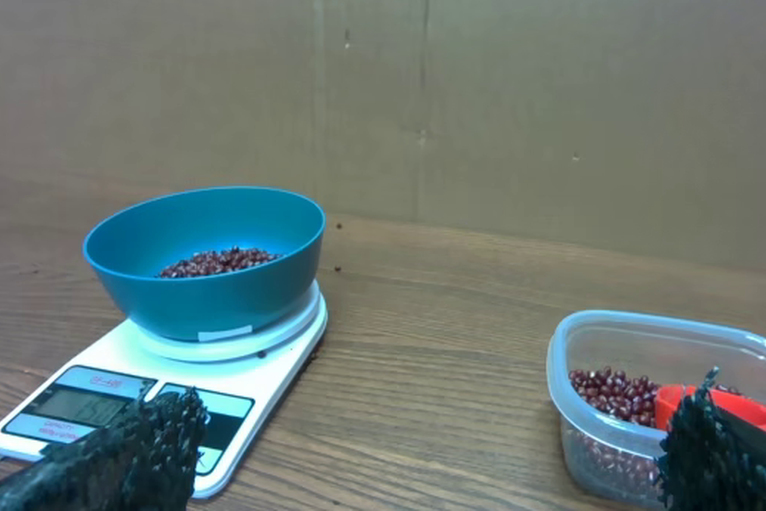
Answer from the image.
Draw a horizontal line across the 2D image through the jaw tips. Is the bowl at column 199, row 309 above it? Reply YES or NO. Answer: YES.
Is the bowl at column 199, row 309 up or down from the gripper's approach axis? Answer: In gripper coordinates, pointing straight at the bowl at column 199, row 309 requires the gripper to move down.
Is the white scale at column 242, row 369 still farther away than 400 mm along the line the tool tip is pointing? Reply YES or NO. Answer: NO
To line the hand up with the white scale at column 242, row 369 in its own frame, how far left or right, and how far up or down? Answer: The gripper should go 140 mm left and 150 mm down.
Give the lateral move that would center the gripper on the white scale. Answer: About 140 mm left, I think.
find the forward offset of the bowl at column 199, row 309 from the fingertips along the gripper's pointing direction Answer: 189 mm from the fingertips.
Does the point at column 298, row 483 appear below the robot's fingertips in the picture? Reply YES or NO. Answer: YES.
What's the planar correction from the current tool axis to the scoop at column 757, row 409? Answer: To line the gripper up with the scoop at column 757, row 409 in its own frame, it should move 190 mm right and 139 mm down.
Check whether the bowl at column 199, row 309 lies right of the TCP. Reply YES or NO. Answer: NO
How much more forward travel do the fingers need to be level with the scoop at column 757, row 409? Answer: About 148 mm along the axis.
